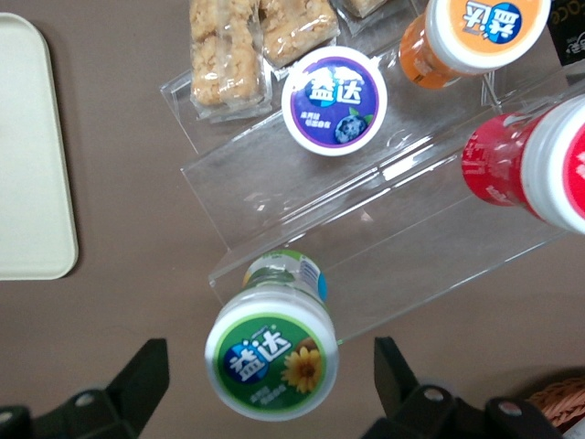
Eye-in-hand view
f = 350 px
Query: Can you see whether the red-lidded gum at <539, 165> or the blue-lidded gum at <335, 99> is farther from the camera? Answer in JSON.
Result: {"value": "blue-lidded gum"}
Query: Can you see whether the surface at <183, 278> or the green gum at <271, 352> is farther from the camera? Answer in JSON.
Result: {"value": "surface at <183, 278>"}
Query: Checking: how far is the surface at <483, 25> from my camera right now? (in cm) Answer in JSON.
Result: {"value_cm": 16.9}
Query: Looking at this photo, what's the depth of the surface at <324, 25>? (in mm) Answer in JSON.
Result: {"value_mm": 279}
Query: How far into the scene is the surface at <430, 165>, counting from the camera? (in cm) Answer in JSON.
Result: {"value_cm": 20.6}
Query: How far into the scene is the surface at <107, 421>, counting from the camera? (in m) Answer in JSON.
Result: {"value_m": 0.085}
